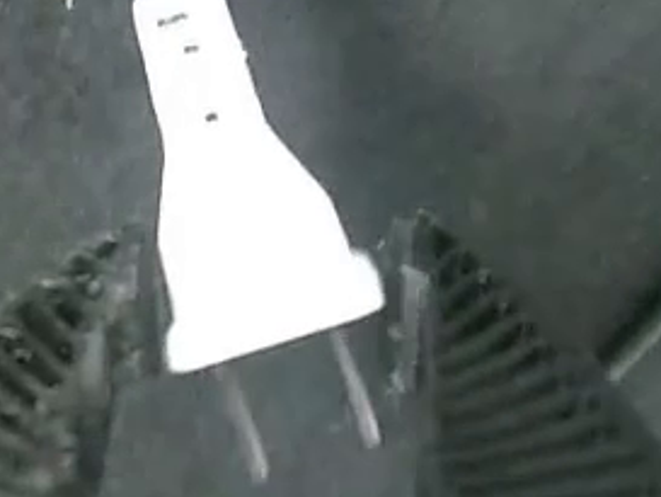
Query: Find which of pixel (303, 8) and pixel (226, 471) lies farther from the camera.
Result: pixel (226, 471)
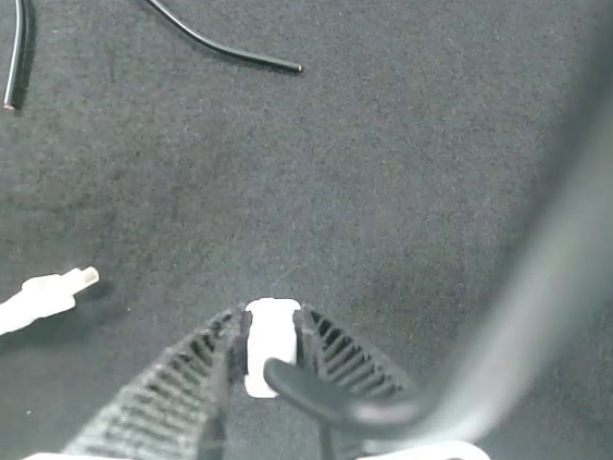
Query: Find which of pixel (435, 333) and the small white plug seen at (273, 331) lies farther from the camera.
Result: pixel (435, 333)
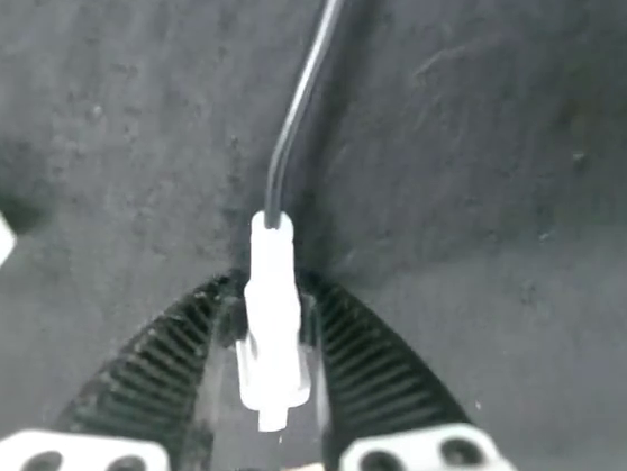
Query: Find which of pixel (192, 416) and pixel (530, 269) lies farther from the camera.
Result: pixel (530, 269)
